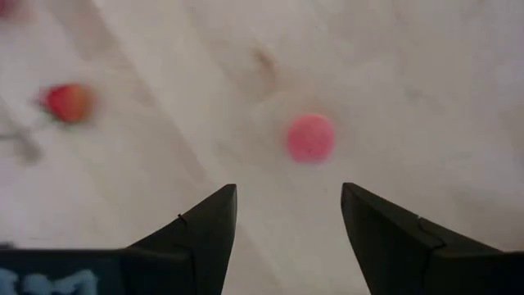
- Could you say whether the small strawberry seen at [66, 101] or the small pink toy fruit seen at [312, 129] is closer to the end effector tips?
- The small pink toy fruit.
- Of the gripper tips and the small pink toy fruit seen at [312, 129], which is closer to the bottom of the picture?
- The gripper tips.
